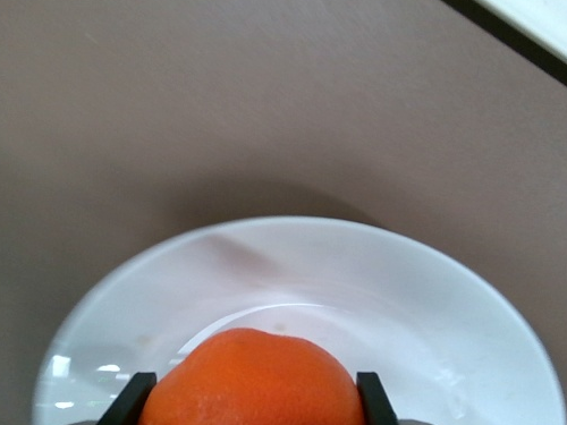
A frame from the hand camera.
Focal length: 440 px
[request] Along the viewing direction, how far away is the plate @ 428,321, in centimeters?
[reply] About 19.2 centimeters
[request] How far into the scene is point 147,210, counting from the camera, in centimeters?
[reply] About 19.5 centimeters
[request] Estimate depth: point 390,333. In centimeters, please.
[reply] About 19.9 centimeters
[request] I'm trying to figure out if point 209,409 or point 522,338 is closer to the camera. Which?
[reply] Point 209,409
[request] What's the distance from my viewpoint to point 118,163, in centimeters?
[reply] About 19.0 centimeters
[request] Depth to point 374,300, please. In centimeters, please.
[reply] About 19.2 centimeters
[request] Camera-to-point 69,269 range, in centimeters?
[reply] About 20.4 centimeters
